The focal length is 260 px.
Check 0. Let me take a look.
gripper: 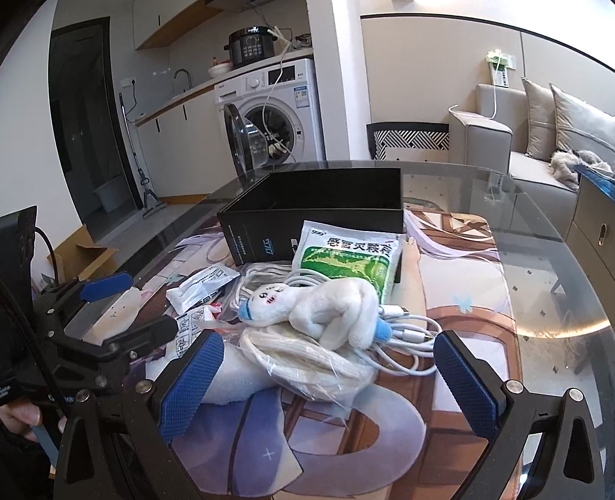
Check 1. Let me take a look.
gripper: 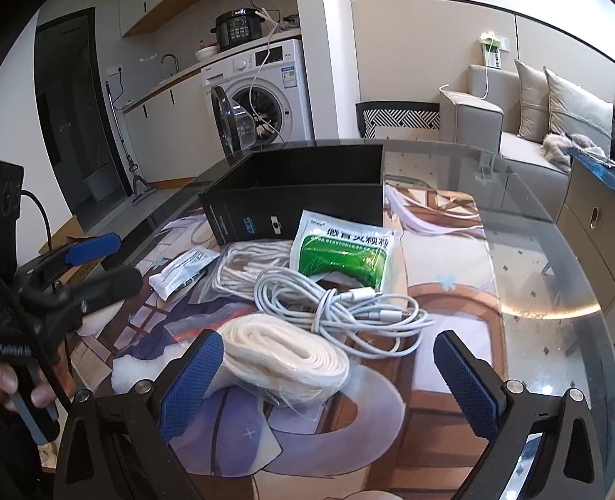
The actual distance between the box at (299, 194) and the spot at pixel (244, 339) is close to 12.3 centimetres.
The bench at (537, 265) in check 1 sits 18.2 centimetres from the camera.
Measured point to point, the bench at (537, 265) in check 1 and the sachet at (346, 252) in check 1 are 20.6 centimetres apart.
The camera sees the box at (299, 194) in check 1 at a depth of 20.9 centimetres.
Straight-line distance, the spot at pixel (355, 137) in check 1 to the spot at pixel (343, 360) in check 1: 151.2 centimetres.
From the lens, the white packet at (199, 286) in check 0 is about 24.7 centimetres away.
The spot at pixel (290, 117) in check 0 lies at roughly 116.2 centimetres from the camera.
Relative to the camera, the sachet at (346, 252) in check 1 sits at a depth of 19.0 centimetres.
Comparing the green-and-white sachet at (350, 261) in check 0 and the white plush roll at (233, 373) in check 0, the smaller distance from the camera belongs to the white plush roll.
